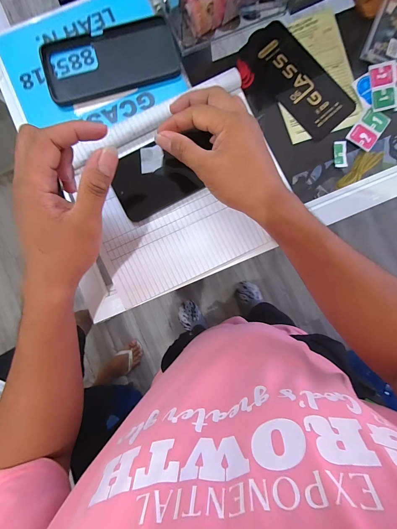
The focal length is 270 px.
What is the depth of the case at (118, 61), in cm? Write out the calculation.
Edge pixels: (45, 78), (175, 43)
Real size ≈ 17.8 cm
Size in pixels = √((175 − 45)² + (78 − 43)²) = 135 px
Distance = focal length × real size ÷ size in pixels = 270 × 17.8 ÷ 135 = 35.6 cm
